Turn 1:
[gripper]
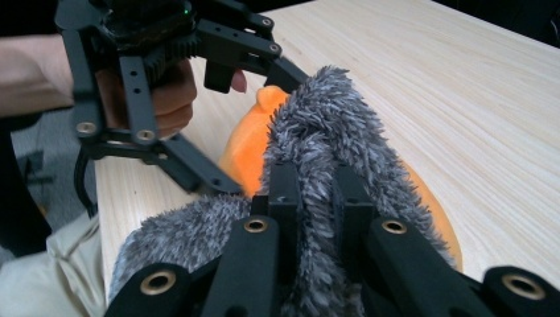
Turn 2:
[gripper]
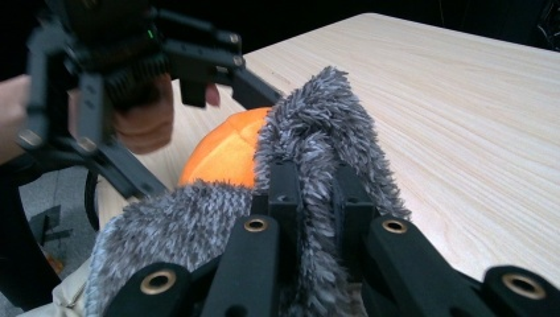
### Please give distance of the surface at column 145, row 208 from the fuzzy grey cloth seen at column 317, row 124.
They're about 0.067 meters apart.

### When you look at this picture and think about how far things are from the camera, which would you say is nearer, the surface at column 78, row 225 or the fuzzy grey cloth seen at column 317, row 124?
Should be the fuzzy grey cloth seen at column 317, row 124.

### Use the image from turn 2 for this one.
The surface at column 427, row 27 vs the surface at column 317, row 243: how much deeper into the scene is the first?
My estimate is 0.448 meters.

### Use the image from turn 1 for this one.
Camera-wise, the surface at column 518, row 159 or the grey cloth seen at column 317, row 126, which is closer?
The grey cloth seen at column 317, row 126, by the look of it.

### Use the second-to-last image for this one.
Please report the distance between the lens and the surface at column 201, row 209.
Maybe 0.098 meters.

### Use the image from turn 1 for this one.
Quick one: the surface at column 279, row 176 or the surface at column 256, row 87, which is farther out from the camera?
Farther: the surface at column 256, row 87

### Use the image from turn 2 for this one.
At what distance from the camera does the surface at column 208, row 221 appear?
About 0.089 meters.

